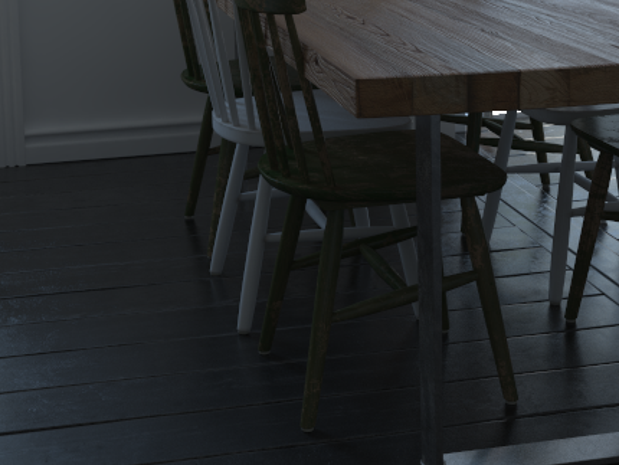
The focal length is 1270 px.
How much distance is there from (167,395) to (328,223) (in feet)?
1.63

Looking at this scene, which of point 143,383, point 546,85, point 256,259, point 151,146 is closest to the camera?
point 546,85

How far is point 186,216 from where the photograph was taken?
145 inches

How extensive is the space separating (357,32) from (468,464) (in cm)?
77

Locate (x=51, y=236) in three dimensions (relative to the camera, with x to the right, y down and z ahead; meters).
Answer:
(-0.71, 0.01, 3.54)

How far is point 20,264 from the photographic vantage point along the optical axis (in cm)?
333

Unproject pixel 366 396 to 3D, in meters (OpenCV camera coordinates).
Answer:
(0.11, 0.31, 2.58)

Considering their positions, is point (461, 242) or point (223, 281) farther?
point (461, 242)

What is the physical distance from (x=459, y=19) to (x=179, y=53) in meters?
1.96

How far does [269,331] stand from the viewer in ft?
9.02

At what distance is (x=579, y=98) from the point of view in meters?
2.01

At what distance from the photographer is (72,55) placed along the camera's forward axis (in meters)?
4.20

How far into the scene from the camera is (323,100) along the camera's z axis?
3.07 meters

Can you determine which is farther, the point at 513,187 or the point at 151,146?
the point at 151,146

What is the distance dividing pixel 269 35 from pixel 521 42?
0.54 m

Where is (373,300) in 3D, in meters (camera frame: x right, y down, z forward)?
(0.12, 0.12, 2.45)

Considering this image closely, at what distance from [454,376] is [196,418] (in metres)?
0.53

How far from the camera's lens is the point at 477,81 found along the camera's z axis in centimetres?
196

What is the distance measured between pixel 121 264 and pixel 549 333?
1097 mm

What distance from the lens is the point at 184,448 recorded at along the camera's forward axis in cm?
240

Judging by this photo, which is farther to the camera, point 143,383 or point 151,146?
point 151,146

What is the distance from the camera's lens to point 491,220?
133 inches

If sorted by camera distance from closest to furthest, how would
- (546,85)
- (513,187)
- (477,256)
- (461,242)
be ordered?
1. (546,85)
2. (477,256)
3. (461,242)
4. (513,187)
